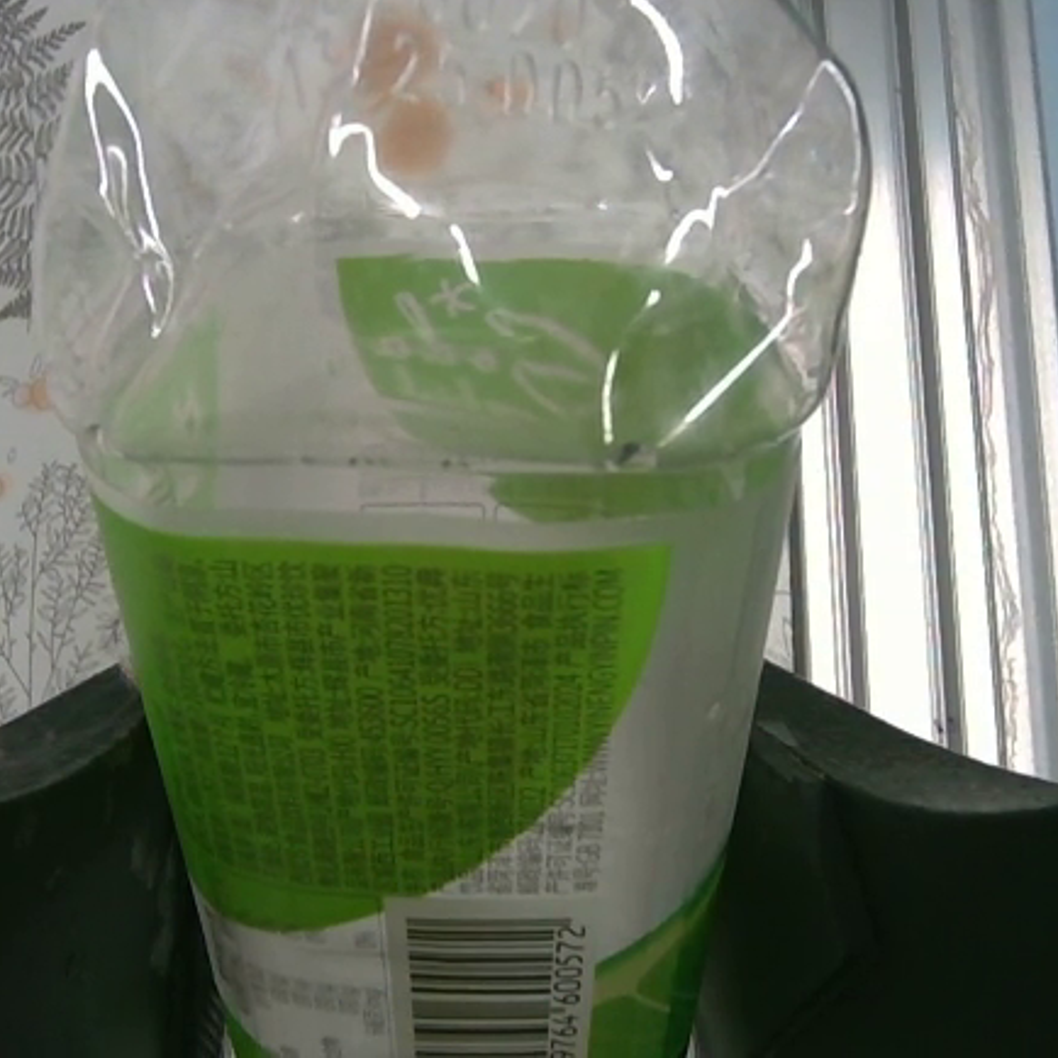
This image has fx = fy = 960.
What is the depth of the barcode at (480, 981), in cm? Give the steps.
True size ≈ 1.6 cm
Opposite edges: (401, 981), (588, 981)
Size in pixels = 588 - 401 = 187 px
Depth = focal length * true size / size in pixels = 960 * 1.6 / 187 = 8.2 cm
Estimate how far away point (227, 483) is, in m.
0.07
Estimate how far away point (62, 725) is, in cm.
8.8
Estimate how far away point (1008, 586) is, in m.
0.32
